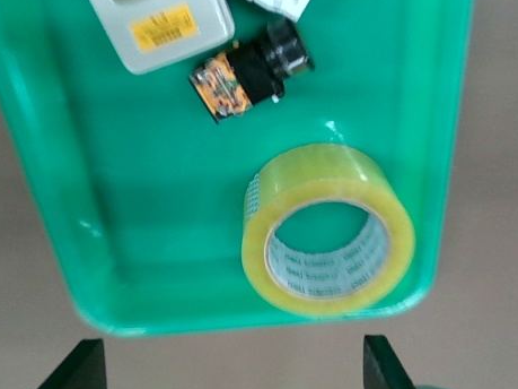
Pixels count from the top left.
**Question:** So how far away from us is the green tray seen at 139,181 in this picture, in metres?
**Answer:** 0.304 m

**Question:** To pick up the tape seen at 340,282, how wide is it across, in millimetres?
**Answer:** 107 mm

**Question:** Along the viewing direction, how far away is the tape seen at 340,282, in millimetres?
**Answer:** 310 mm

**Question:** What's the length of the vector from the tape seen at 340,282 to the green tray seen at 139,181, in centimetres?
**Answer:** 15.8 cm

